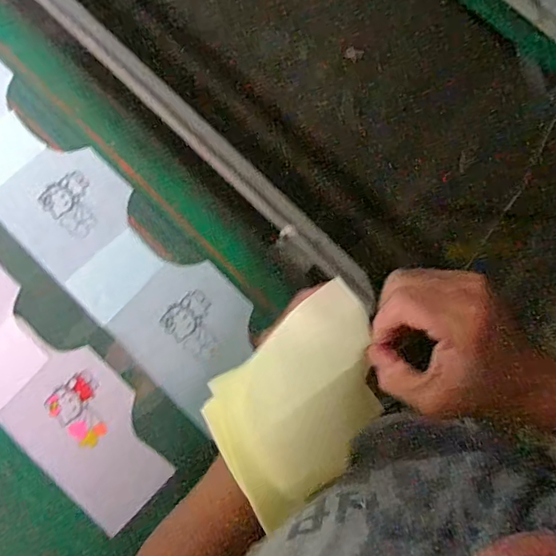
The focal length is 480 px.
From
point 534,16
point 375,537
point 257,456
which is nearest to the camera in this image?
point 375,537

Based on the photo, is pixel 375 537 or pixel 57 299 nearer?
pixel 375 537

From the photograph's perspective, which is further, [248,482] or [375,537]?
[248,482]

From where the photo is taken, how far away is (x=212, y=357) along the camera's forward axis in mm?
614

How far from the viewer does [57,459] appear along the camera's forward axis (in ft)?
1.93

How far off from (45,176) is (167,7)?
1.18m

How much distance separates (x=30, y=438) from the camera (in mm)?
587

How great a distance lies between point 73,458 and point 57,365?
0.12 metres

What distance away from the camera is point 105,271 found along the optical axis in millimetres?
625

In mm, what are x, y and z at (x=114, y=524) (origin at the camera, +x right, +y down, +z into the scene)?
(-198, 299, 581)

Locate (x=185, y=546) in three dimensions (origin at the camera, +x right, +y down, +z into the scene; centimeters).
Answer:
(-8.5, 24.6, 43.9)

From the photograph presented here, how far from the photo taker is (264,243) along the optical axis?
63.9 cm

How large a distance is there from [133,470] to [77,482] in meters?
0.07

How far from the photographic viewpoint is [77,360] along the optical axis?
607 mm

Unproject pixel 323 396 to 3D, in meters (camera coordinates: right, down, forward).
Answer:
(0.036, 0.094, 0.378)

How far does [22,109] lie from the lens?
66.1 centimetres

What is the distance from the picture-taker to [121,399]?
0.60m

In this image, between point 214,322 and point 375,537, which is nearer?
point 375,537

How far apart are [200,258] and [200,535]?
1.064 ft

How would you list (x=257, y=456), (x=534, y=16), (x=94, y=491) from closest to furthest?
(x=257, y=456), (x=94, y=491), (x=534, y=16)

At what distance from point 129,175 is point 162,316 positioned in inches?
7.76

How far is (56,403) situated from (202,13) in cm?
125.0

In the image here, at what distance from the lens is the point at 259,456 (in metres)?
0.40
